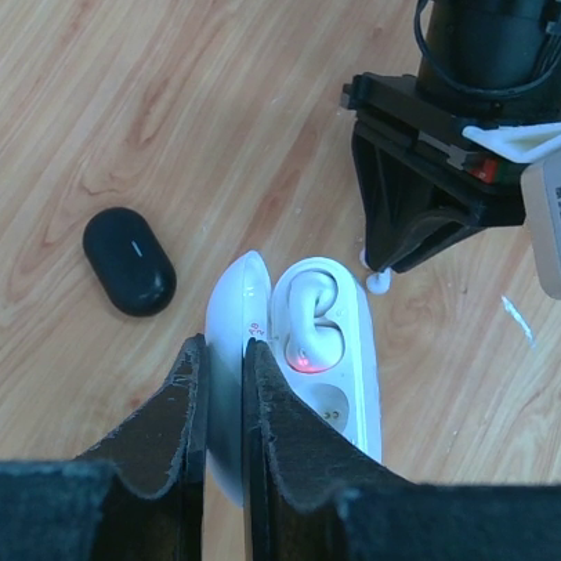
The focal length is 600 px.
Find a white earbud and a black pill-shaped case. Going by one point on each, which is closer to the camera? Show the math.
White earbud: pixel (315, 346), depth ≈ 14.9 cm
Black pill-shaped case: pixel (131, 265), depth ≈ 32.8 cm
Comparison: 14.9 < 32.8
Closer to the camera: white earbud
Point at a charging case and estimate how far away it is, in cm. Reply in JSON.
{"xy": [250, 314], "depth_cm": 14.5}
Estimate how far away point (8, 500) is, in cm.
3.3
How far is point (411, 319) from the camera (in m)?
0.339
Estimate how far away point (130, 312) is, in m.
0.330
